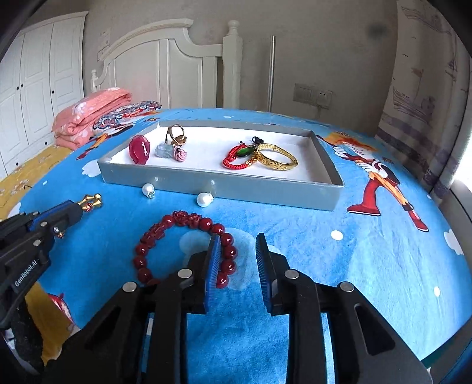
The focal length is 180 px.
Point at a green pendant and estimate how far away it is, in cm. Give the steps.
Pixel: (246, 151)
Endpoints: (235, 155), (255, 148)
Span in pixels = sqrt((255 - 235)**2 + (155 - 148)**2) = 21 px
Real span ~ 3.1 cm
Depth = focal length * real span / span in pixels = 180 * 3.1 / 21 = 26.6 cm
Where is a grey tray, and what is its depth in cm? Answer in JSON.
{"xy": [313, 195], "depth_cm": 16.6}
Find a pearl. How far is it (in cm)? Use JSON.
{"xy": [203, 199], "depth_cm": 17.1}
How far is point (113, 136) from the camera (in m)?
0.359
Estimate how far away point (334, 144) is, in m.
0.339
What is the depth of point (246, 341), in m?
0.083
